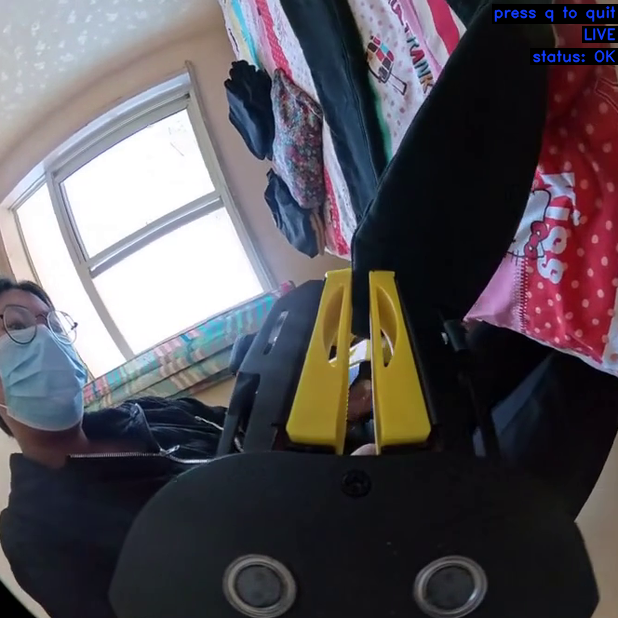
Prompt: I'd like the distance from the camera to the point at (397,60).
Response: 0.19m.

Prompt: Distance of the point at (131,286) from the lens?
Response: 1.54m from the camera.

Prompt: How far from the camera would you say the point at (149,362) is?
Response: About 1.48m.

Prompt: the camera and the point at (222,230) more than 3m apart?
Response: Nope

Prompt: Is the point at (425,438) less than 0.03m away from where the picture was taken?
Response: Nope

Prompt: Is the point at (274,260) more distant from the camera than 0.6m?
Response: Yep

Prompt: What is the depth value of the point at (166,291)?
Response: Around 1.61m.

